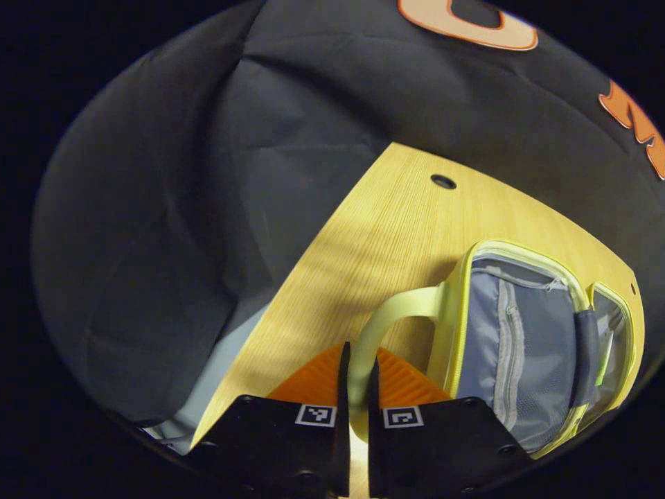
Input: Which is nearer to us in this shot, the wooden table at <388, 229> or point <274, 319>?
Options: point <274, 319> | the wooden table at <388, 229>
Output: point <274, 319>
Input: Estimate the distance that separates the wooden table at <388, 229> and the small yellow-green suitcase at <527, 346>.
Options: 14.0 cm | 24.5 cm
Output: 24.5 cm
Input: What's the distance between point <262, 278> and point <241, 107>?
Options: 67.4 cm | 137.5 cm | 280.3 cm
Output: 67.4 cm
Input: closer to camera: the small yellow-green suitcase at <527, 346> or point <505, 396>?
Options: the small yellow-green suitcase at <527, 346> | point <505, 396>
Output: point <505, 396>
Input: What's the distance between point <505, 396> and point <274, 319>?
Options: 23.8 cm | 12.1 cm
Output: 23.8 cm
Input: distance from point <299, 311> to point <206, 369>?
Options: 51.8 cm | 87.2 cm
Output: 87.2 cm
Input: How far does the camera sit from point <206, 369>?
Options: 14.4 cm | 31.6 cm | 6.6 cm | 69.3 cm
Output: 69.3 cm
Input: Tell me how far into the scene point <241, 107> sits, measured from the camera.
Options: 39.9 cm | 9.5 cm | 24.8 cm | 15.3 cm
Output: 39.9 cm
